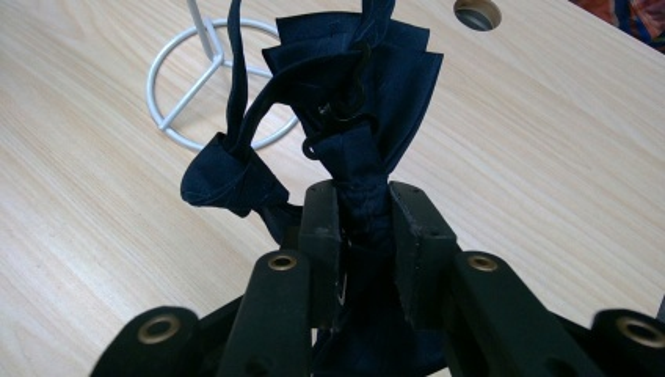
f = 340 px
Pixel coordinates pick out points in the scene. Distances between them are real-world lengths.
How far apart, point to point, are the spot at (417, 228) and the spot at (105, 252)?
Answer: 24.2 cm
So how far away from us is the spot at (559, 248) in this picture?
Answer: 26.3 cm
What depth would a depth sensor at the camera report for the spot at (417, 228)?
Answer: 7.7 cm
How far does the spot at (490, 106) lie from the point of view of this shot?
Answer: 30.4 cm
How far back from the lens is the spot at (43, 362)?
Answer: 21.2 cm
Which is farther from the spot the photo was taken from, the spot at (105, 252) or the spot at (123, 24)?
Answer: the spot at (123, 24)
How far away from the viewer does the spot at (327, 294) sit?
Answer: 7.6 cm
